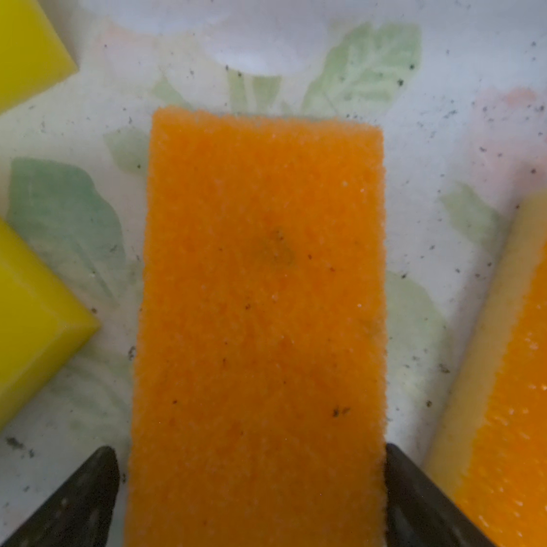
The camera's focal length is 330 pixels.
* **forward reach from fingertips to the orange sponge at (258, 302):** 14 mm
